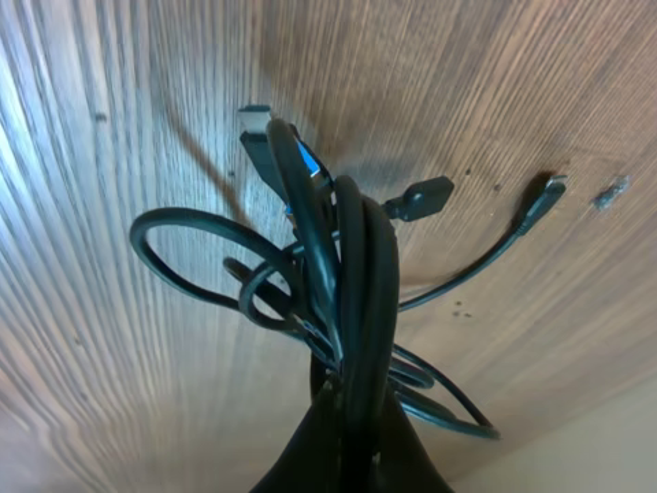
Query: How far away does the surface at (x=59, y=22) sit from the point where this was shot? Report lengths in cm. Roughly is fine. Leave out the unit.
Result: 15
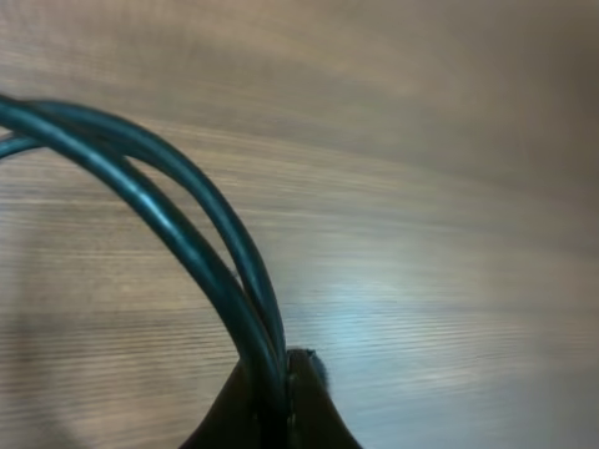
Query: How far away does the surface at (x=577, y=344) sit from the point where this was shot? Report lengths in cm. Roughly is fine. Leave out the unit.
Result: 35
